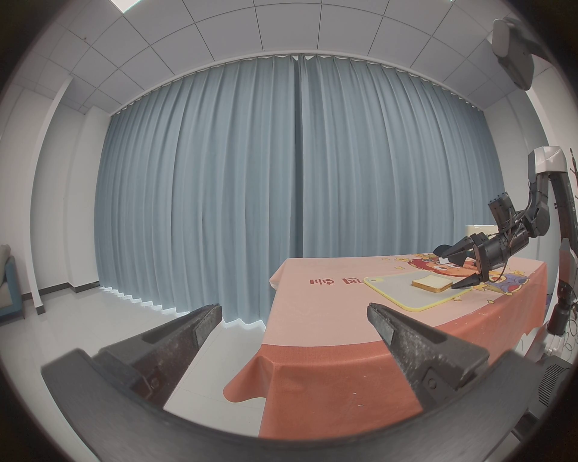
Q1. please estimate depth for the spot at pixel (408, 170)
A) 113.7 cm B) 189.5 cm
A1. A) 113.7 cm

Q2. How far from the spot at pixel (199, 292) is the spot at pixel (163, 310)?
A) 59.0 cm B) 31.4 cm
A2. A) 59.0 cm

Q3. What's the camera depth reading for the spot at pixel (278, 159)?
A) 191.5 cm B) 117.7 cm
A3. B) 117.7 cm

Q4. Where along the depth axis is the spot at pixel (199, 292), counting from the camera?
A) 64.4 cm B) 45.6 cm C) 128.2 cm D) 90.8 cm
A4. C) 128.2 cm

Q5. is the spot at pixel (160, 317) closer than 200 cm to the camera
A) No B) Yes
A5. B) Yes

Q6. depth of the spot at pixel (340, 98)
A) 59.9 cm B) 114.3 cm
A6. B) 114.3 cm

